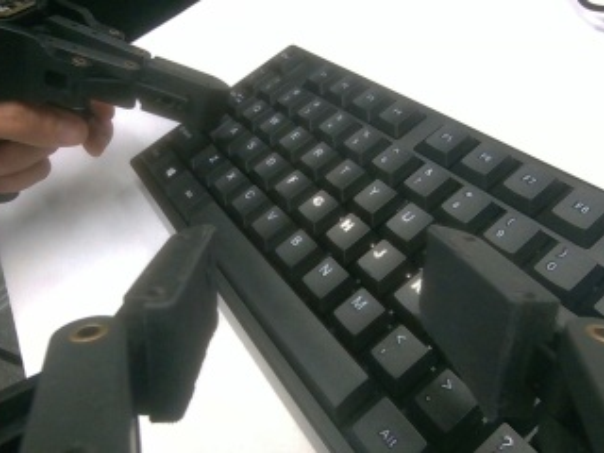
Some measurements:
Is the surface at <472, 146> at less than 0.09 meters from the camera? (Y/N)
N.
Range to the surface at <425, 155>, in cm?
Around 17.9 centimeters.
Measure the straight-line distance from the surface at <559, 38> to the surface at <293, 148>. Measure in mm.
I get 163 millimeters.
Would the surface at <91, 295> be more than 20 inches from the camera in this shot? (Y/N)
N.
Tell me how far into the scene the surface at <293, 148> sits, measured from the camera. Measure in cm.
About 19.9 centimeters from the camera.
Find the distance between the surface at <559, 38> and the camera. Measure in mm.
Looks like 231 millimeters.
